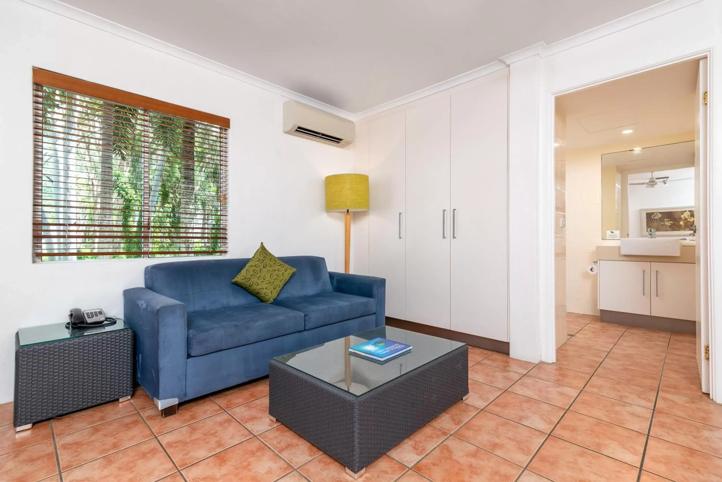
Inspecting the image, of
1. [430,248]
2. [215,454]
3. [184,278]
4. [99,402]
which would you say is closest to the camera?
[215,454]

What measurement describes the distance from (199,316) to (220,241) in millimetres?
946

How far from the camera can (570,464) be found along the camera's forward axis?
5.24 ft

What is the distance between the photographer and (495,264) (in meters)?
3.21

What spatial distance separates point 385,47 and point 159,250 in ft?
8.04

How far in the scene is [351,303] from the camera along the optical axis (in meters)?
3.05

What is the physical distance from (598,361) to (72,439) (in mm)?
3657

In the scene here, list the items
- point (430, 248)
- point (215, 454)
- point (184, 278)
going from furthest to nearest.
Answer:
point (430, 248) → point (184, 278) → point (215, 454)

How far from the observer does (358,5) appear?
2.36m

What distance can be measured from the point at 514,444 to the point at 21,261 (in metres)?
3.04

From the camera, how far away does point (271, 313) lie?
261 centimetres

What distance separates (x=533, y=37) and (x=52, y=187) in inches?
142

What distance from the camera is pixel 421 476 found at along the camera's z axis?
1.52 metres

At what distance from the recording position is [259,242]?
3.53 meters

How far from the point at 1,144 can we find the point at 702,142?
173 inches

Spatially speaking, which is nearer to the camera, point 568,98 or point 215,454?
point 215,454

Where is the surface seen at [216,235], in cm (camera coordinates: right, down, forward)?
(-132, -5, 325)

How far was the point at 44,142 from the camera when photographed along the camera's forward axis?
234 centimetres

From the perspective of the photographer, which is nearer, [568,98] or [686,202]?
[568,98]

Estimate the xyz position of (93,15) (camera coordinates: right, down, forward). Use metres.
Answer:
(-1.84, -1.55, 2.46)

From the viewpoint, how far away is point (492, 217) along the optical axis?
3.22 m

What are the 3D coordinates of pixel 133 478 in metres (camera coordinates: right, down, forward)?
(-0.95, 1.00, 1.50)

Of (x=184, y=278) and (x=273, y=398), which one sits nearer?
(x=273, y=398)
